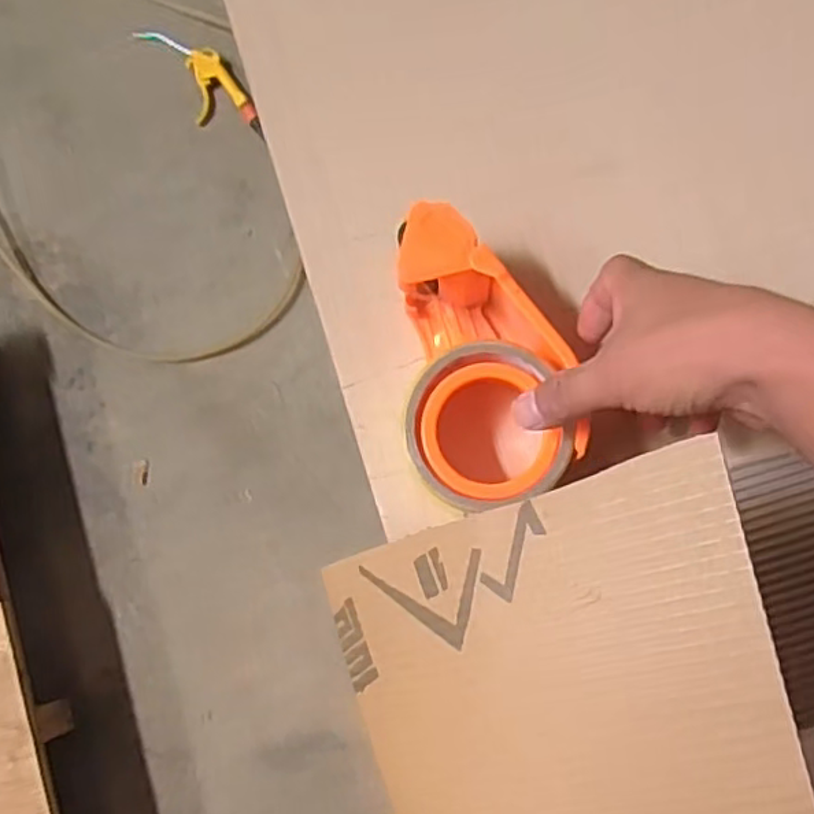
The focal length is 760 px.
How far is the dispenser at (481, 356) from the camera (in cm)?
41.1
